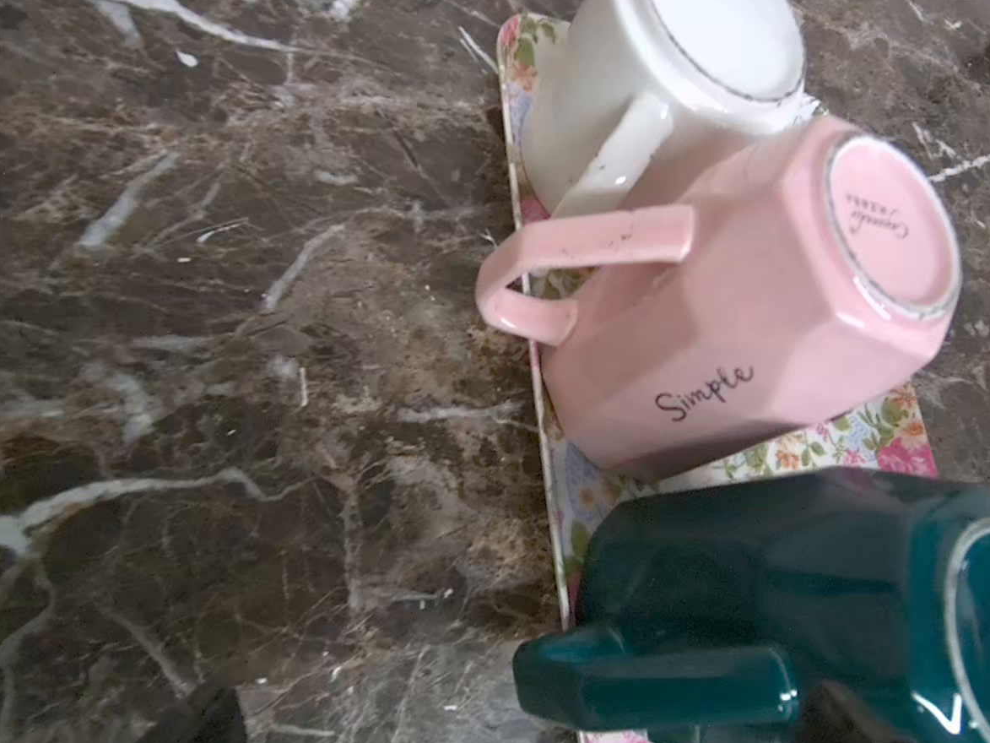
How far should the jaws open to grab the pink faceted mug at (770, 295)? 7.0 centimetres
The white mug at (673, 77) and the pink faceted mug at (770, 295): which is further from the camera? The white mug
